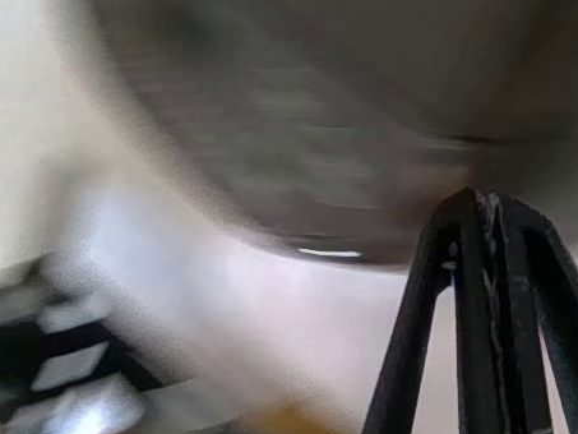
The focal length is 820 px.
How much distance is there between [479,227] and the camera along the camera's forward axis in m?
0.116

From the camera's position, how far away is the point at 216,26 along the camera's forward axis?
1.007 ft

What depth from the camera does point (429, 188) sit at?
9.45 inches

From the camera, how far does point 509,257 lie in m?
0.108

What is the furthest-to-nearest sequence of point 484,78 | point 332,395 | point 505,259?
point 332,395 > point 484,78 > point 505,259

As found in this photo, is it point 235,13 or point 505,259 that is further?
point 235,13

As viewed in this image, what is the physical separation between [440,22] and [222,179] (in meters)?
0.114

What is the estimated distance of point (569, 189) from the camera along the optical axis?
0.257 metres

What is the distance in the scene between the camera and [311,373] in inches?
20.47

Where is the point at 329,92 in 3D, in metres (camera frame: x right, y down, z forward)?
(0.014, -0.039, 0.266)

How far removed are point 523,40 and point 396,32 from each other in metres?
0.041

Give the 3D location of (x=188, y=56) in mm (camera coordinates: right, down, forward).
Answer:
(-36, -60, 322)

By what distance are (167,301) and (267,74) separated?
15.13 inches

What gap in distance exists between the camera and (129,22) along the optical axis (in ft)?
1.148

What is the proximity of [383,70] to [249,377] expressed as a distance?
1.171ft

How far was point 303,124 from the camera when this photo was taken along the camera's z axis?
277 millimetres

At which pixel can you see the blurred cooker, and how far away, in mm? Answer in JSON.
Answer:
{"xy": [382, 26], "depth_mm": 249}
